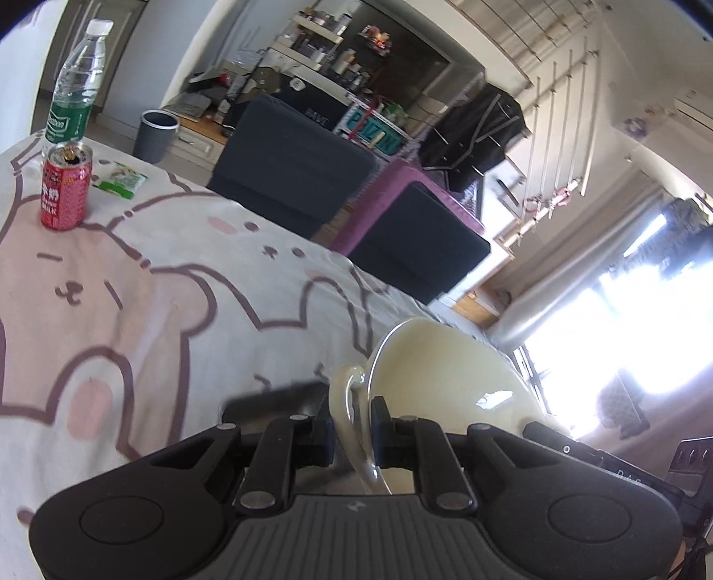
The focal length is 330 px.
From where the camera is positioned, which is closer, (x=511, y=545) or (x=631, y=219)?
(x=511, y=545)

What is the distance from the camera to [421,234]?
3.442 ft

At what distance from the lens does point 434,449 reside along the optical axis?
81mm

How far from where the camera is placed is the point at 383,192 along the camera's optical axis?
1.759m

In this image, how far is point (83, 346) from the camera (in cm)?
23.4

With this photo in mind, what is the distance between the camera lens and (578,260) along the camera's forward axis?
2.388 m

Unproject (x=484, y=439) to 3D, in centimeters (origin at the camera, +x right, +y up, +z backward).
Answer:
(3.6, -3.2, -8.5)

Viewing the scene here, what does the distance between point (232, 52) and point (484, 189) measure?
193.8 centimetres

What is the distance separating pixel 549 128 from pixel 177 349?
2.288 m

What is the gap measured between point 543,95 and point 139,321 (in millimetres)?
2244

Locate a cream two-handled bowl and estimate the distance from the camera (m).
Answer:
(446, 370), 0.204 m

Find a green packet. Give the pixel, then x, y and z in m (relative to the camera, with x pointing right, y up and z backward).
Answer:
(123, 181), at (-0.335, 0.208, -0.360)

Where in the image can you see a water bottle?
(76,94)

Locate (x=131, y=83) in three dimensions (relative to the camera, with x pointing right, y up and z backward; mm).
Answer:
(-1330, 1437, -1226)

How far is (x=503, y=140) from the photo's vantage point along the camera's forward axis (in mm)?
1609

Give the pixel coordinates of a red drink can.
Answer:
(65, 188)

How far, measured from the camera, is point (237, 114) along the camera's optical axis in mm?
1598

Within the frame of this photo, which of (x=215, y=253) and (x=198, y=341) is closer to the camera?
(x=198, y=341)

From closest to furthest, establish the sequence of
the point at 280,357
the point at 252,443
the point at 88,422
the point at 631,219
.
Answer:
the point at 252,443, the point at 88,422, the point at 280,357, the point at 631,219

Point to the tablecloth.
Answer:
(134, 312)

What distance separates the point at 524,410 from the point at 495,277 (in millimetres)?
3153

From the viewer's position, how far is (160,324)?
1.003 feet
